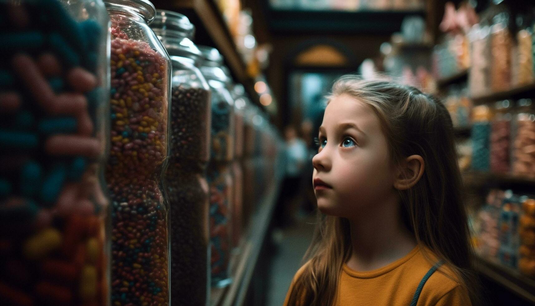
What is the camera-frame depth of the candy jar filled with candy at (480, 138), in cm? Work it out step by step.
Edge pixels: (481, 104), (480, 171)
Physical span across the view ~ 35.5 cm
Apparent span = sqrt((481 - 480)**2 + (171 - 104)**2) = 67 px
Focal length ~ 410 px
Distance = focal length * physical span / apparent span = 410 * 35.5 / 67 = 217.2 cm
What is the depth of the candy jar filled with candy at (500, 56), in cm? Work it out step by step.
Edge pixels: (501, 12), (501, 90)
Physical span across the view ~ 37.2 cm
Apparent span = 90 - 12 = 78 px
Distance = focal length * physical span / apparent span = 410 * 37.2 / 78 = 195.5 cm
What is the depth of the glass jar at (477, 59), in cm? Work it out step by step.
Edge pixels: (479, 23), (478, 96)
Physical span across the view ~ 39.4 cm
Apparent span = sqrt((479 - 478)**2 + (96 - 23)**2) = 73 px
Distance = focal length * physical span / apparent span = 410 * 39.4 / 73 = 221.3 cm
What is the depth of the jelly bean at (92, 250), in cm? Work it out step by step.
Edge pixels: (93, 237), (93, 260)
Physical span across the view ~ 2.0 cm
Apparent span = 260 - 237 = 23 px
Distance = focal length * physical span / apparent span = 410 * 2.0 / 23 = 35.7 cm
